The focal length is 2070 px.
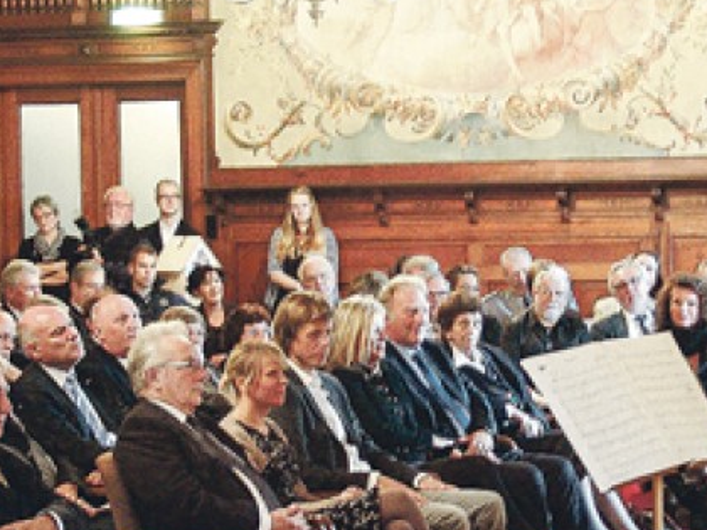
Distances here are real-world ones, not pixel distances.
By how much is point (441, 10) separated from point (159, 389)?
7.60 metres

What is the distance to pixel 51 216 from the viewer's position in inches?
514

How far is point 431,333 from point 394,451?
101 cm

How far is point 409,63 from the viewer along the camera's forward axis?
13184mm

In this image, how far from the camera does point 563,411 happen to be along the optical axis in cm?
456

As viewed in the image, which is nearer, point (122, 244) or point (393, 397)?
point (393, 397)

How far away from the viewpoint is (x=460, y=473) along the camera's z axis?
759 centimetres

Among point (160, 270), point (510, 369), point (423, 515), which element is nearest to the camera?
point (423, 515)

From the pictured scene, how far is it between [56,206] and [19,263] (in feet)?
11.1

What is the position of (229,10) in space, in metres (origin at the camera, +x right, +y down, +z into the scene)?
(-0.79, -1.62, 13.41)

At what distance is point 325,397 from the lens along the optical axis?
6990 millimetres

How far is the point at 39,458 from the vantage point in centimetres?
664

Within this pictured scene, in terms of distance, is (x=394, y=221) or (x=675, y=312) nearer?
(x=675, y=312)

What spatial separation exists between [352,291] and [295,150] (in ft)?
8.65

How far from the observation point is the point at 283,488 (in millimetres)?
6209

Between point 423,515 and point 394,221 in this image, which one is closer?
point 423,515

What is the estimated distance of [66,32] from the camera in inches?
540

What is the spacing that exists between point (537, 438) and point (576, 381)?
3797 mm

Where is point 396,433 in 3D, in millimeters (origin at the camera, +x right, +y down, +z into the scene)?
(154, 606, 7447)

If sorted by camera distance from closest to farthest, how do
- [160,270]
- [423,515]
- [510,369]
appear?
[423,515], [510,369], [160,270]

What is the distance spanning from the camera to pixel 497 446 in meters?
8.11

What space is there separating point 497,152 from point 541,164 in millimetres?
308

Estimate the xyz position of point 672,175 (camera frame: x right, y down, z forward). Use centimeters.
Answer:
(196, -55, 1269)
